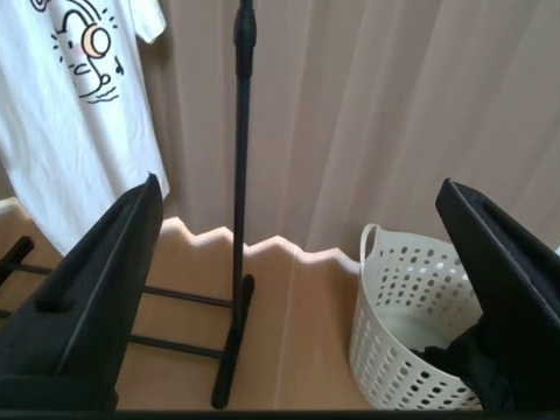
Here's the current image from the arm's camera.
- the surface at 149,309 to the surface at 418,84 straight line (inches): 36.9
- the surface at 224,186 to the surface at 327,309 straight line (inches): 19.9
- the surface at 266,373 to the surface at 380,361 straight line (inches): 12.4
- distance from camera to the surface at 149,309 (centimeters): 107.4
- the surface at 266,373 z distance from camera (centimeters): 97.7
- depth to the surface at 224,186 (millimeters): 1216
